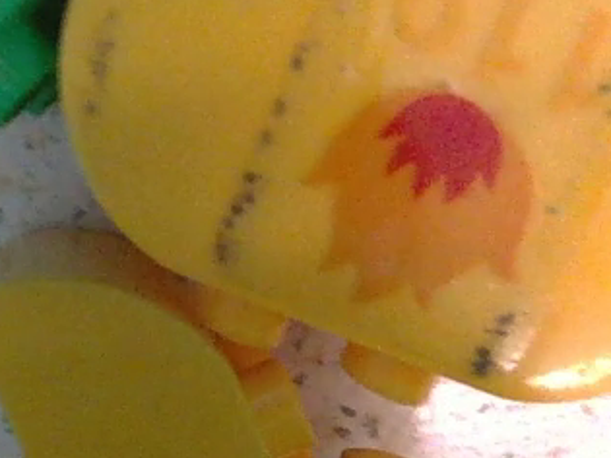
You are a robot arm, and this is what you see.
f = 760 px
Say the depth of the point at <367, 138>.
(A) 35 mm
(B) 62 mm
(B) 62 mm
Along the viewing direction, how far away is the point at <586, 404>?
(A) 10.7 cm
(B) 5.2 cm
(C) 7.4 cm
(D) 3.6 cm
(A) 10.7 cm
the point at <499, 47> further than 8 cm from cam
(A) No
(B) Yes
(A) No
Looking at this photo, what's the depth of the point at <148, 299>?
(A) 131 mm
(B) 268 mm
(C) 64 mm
(C) 64 mm
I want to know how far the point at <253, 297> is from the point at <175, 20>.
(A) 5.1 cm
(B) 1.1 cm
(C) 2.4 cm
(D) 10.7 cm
(C) 2.4 cm
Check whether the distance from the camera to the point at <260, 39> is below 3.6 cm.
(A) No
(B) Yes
(A) No
